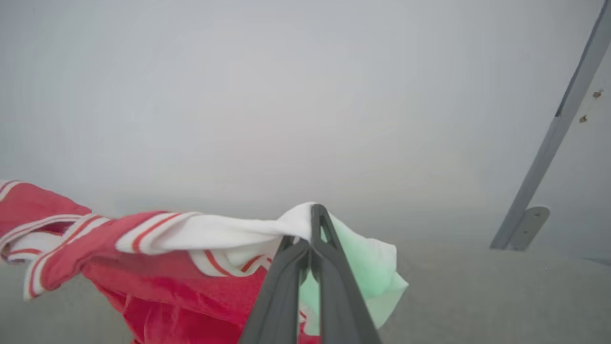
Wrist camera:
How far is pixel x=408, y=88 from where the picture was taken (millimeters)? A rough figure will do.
312 mm

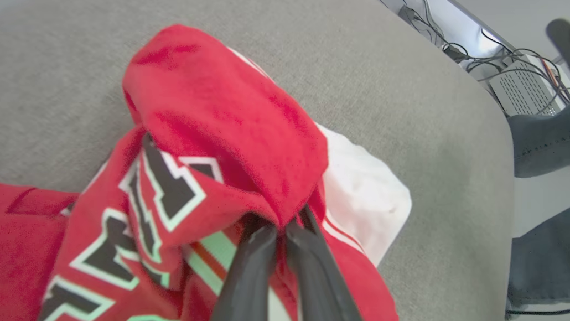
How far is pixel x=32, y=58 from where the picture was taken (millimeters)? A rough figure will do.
188 mm

